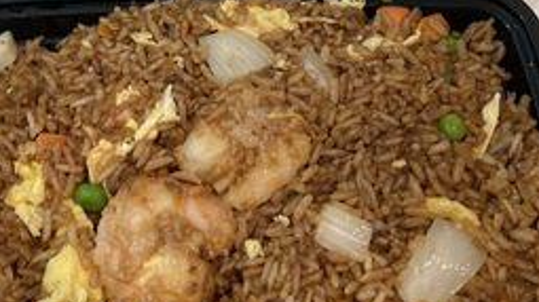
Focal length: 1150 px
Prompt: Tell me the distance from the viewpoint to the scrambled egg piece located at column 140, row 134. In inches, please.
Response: 15.5 inches from the camera.

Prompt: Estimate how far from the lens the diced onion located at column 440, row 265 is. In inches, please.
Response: I'd estimate 14.5 inches.

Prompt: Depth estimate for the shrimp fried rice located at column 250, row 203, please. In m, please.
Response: Maybe 0.379 metres.

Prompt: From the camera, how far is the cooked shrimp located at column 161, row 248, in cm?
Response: Depth: 36.5 centimetres.

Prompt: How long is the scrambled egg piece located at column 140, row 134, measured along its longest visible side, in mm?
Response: Probably 38 millimetres.

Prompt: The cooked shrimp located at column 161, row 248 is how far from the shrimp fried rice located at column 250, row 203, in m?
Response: Best guess: 0.034 metres.

